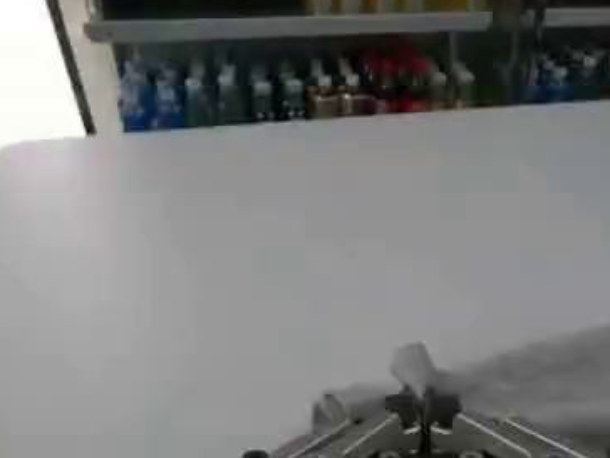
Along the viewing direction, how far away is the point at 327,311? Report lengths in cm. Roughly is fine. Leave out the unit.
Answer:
34
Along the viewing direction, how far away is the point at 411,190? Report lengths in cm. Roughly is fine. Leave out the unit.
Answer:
46
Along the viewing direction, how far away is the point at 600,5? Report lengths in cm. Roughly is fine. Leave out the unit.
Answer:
130
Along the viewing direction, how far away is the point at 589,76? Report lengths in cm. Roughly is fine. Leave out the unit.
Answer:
137
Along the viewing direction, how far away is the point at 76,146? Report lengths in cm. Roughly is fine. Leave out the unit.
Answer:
56
